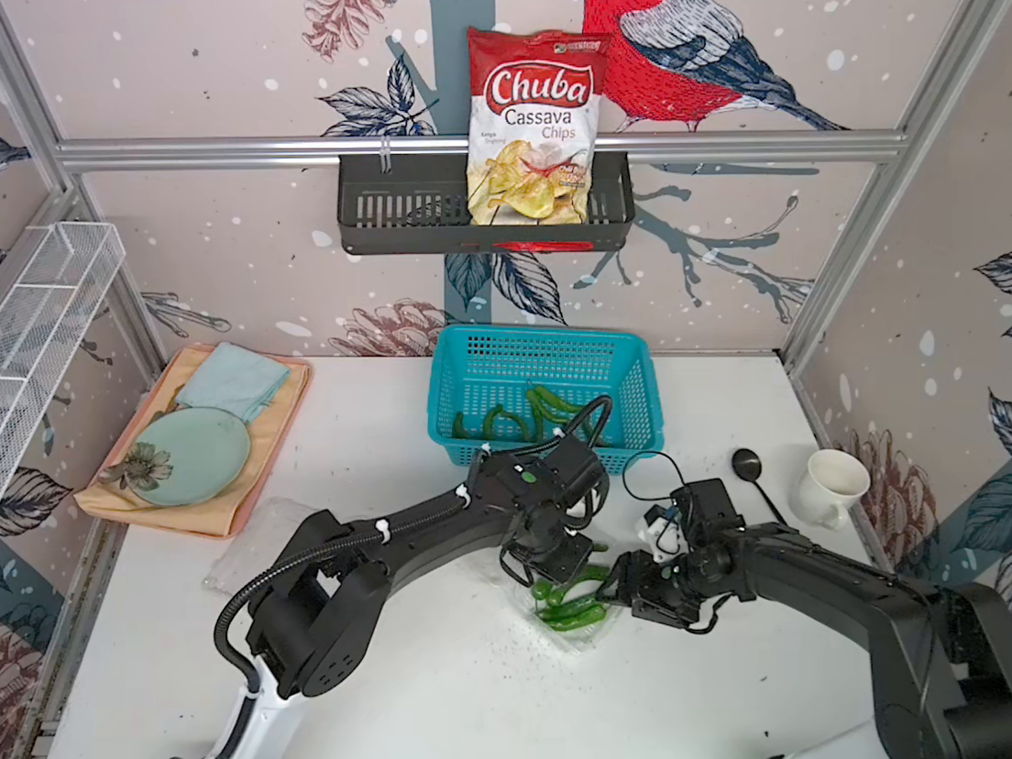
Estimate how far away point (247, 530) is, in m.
1.009
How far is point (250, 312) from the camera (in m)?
1.190
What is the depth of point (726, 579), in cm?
70.0
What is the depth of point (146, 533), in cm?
100.7
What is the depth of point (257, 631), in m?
0.558
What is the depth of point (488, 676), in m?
0.868
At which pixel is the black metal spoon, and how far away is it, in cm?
(746, 463), 105.8 cm
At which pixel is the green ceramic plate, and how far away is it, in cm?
(189, 456), 107.6 cm
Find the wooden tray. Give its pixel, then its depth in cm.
(201, 438), 109.0 cm
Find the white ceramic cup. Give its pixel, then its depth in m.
(819, 500), 0.931 m
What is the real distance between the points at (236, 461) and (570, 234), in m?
0.615
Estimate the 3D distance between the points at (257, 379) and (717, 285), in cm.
82.3
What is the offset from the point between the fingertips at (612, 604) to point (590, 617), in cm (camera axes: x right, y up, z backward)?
-3.4, -1.2, 1.8
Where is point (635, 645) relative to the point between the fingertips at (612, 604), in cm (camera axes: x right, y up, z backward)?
2.7, -5.2, 1.2
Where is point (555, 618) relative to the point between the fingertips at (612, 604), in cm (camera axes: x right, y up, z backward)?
-8.0, -1.6, 0.9
